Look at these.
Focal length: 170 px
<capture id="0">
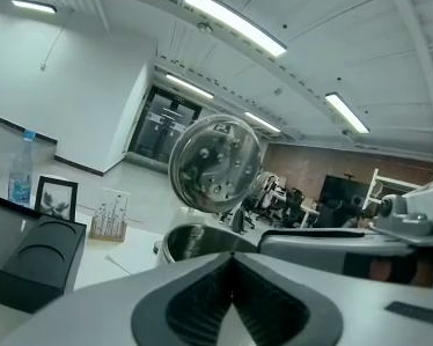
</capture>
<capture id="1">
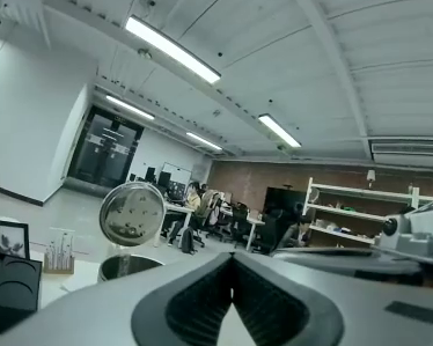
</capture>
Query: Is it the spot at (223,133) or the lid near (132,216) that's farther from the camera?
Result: spot at (223,133)
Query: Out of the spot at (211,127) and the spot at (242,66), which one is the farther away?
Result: spot at (211,127)
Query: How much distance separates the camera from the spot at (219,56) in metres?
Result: 2.05
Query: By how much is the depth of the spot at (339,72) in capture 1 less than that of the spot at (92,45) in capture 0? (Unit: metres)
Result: 1.07
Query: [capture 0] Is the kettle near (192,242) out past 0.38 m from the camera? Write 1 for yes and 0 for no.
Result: 0
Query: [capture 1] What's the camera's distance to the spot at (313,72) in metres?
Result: 1.79
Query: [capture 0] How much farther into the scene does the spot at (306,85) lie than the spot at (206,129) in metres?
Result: 2.41
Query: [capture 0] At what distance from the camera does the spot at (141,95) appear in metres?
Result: 3.98
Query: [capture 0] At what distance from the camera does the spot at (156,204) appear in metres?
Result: 2.95
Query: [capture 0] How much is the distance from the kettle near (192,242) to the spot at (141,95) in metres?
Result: 4.65
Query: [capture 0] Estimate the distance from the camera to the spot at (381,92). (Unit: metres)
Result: 1.76
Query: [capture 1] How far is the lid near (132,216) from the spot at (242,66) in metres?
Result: 2.42
